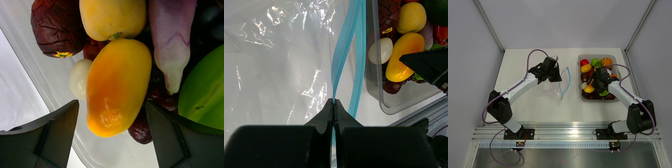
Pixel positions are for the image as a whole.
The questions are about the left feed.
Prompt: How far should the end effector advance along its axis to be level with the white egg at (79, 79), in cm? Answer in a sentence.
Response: The remaining forward travel before the fingers are even with the white egg at (79, 79) is 3.4cm.

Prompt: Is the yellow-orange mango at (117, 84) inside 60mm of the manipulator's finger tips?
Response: Yes.

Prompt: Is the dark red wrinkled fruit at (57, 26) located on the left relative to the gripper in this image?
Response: Yes.

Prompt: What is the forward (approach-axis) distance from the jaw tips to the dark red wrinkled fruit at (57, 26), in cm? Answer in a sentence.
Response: Along where the gripper points, the separation between its tips and the dark red wrinkled fruit at (57, 26) is 5.3cm.

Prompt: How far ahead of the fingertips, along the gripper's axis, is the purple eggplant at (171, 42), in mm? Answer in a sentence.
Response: In the pointing direction, the distance still to close between the jaws and the purple eggplant at (171, 42) is 9mm.

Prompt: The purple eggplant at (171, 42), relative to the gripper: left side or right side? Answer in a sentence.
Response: The side of the gripper that the purple eggplant at (171, 42) is on is the right.

